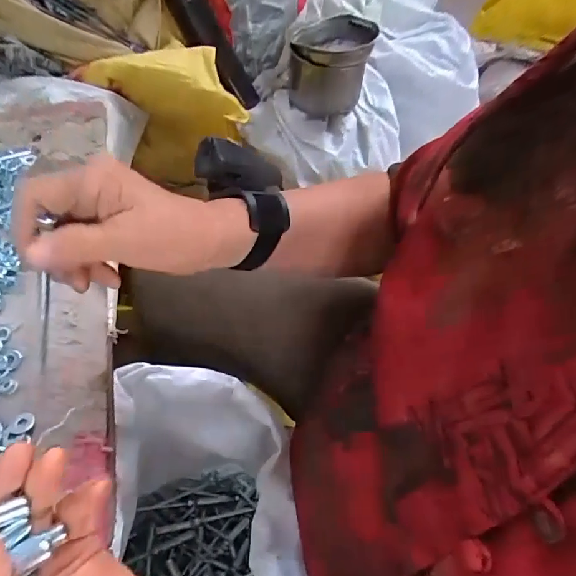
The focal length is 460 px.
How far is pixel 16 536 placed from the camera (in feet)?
0.79

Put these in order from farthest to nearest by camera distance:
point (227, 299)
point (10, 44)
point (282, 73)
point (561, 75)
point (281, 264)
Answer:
point (282, 73) → point (10, 44) → point (227, 299) → point (281, 264) → point (561, 75)

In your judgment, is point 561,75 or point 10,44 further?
point 10,44

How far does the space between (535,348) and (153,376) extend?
0.35m

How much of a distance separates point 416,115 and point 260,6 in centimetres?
45.6

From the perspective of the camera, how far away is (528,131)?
0.807 feet

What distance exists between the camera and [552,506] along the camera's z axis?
18.2cm

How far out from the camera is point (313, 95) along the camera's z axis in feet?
2.87

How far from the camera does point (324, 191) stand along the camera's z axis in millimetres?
386

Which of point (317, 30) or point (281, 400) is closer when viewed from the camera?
point (281, 400)

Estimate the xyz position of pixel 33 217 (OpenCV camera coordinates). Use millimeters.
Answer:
(-146, -40, 260)

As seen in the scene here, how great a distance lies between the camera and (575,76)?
0.23 m

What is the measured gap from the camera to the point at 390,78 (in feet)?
3.43

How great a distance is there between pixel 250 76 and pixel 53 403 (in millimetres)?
781

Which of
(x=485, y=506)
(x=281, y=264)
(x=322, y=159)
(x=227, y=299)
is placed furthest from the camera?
(x=322, y=159)

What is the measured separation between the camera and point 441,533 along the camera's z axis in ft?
0.71

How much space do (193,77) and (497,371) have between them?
20.95 inches

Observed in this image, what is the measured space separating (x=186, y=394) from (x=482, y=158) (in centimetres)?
33.1

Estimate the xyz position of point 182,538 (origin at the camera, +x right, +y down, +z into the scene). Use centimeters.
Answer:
(-14.6, 34.6, 61.9)

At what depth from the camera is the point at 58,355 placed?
0.38 m

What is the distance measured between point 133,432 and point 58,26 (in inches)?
21.98

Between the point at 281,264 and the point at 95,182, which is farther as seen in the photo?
the point at 281,264

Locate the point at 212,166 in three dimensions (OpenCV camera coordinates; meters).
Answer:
(-0.056, -0.089, 0.338)
